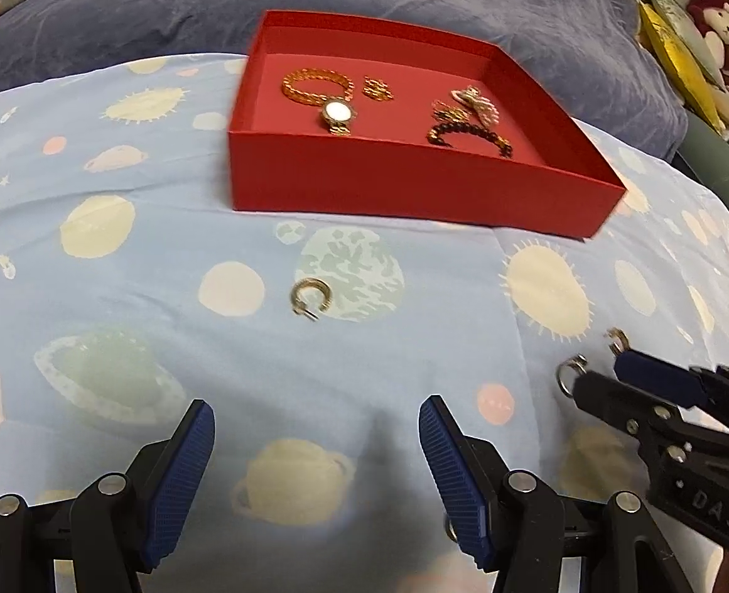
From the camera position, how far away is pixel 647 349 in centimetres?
20.5

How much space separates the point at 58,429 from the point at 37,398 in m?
0.018

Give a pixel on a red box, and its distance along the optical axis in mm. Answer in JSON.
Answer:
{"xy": [405, 195], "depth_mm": 197}

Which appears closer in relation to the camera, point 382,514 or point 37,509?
point 37,509

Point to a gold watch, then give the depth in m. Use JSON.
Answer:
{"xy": [337, 115], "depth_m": 0.246}

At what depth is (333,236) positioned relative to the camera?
0.185 metres

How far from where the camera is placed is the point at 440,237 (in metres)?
0.207

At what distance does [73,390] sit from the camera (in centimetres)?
12.1

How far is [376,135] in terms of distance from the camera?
25.9 cm

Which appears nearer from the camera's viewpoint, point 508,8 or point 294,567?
point 294,567

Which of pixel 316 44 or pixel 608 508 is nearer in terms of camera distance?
pixel 608 508

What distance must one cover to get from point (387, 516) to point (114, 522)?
9.8 cm

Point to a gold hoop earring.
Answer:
(312, 296)

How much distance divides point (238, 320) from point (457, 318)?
3.96 inches

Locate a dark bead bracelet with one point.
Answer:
(471, 134)

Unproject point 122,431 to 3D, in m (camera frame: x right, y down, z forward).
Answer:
(-0.090, 0.051, 0.119)

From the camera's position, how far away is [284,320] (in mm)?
162

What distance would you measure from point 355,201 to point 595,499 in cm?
19.2

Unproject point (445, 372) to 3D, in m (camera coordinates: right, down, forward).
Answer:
(0.036, 0.033, 0.165)

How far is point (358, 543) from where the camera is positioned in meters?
0.118

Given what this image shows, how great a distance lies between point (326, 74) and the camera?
0.976 feet
